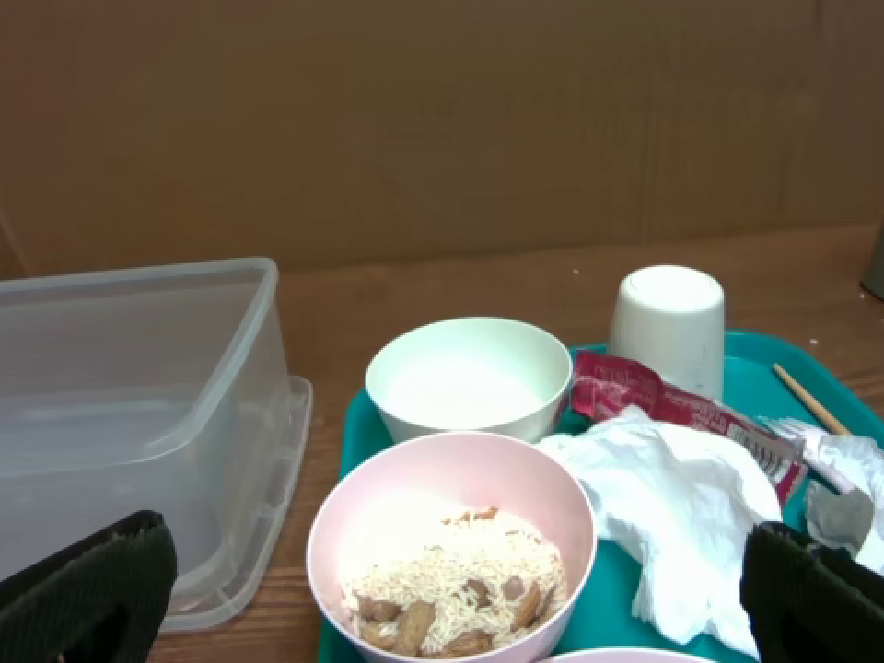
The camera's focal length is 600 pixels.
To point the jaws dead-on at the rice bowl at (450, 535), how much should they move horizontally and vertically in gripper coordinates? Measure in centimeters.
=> left by 0.5 centimetres, then down by 14.1 centimetres
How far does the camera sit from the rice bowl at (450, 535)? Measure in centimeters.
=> 28.6 centimetres
